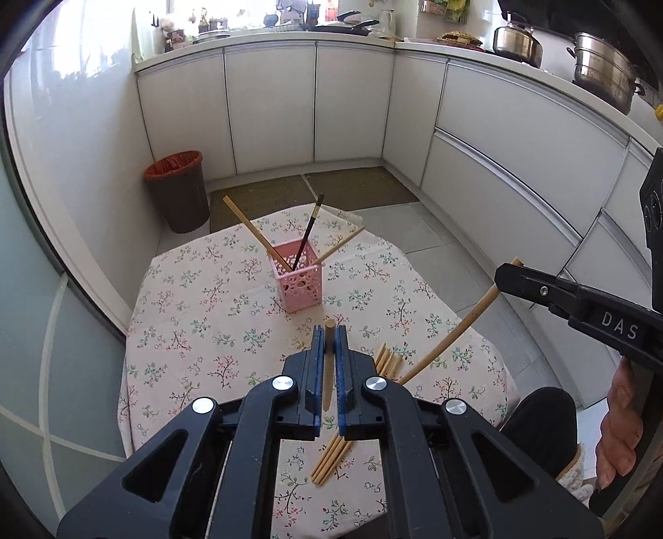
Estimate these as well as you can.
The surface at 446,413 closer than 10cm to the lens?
Yep
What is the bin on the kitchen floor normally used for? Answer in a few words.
Holding rubbish
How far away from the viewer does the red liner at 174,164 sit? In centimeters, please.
92.0
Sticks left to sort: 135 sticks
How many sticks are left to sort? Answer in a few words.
135 sticks
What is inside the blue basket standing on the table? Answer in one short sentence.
The basket is pink, not blue, and it holds a few thin sticks.
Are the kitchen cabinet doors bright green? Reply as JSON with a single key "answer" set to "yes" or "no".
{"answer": "no"}
